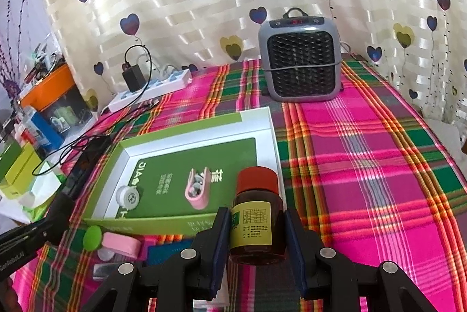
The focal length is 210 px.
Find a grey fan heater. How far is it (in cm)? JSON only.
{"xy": [299, 48], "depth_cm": 25.5}
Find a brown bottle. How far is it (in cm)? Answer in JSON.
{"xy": [257, 234], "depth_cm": 10.0}
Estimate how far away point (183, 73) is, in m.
0.476
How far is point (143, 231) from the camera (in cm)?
18.8
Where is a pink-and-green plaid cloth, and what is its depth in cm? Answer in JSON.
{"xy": [369, 178], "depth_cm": 19.8}
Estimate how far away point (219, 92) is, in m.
0.406
